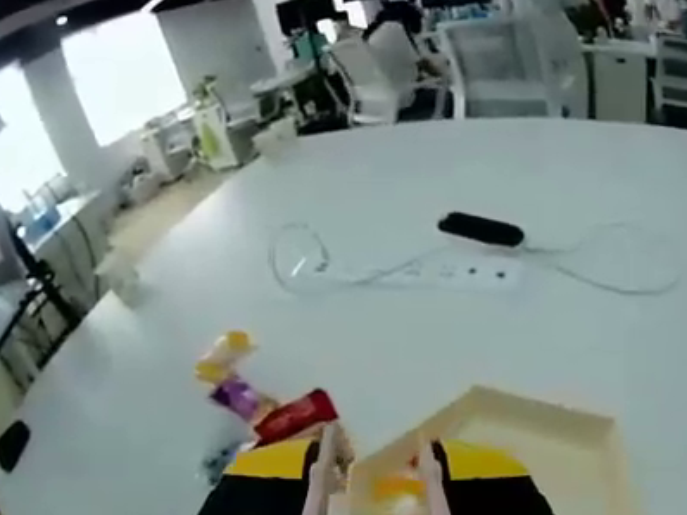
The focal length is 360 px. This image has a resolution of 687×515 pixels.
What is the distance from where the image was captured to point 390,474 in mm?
235

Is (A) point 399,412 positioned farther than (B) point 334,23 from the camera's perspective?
No

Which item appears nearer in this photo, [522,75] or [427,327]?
[427,327]

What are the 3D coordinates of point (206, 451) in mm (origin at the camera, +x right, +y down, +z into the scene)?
(-140, 189, 308)

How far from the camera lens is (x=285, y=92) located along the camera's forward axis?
143.27 inches

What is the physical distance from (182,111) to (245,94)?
125.9 centimetres

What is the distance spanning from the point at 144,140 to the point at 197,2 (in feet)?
8.751

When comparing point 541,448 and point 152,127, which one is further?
point 152,127

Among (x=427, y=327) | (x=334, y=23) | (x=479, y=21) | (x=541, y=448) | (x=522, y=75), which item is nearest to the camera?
(x=541, y=448)

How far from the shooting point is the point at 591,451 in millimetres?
195

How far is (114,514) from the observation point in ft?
0.853

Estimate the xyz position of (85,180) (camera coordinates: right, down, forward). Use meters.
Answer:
(-3.225, -0.975, 3.664)

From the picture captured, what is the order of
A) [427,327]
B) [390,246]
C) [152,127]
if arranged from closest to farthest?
[427,327]
[390,246]
[152,127]

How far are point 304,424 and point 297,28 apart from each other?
405.3 cm

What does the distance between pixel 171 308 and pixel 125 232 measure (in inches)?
139.37

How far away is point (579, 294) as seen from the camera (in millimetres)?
329

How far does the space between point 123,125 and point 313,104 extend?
2.572m

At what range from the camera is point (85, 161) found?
3.634 meters

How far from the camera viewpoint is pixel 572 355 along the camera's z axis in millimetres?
278

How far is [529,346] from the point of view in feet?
0.992

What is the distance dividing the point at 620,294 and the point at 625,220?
15.6 cm

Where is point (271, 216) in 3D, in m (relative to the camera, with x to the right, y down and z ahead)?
(-0.135, -0.076, 0.679)

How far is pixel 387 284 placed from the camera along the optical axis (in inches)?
17.07
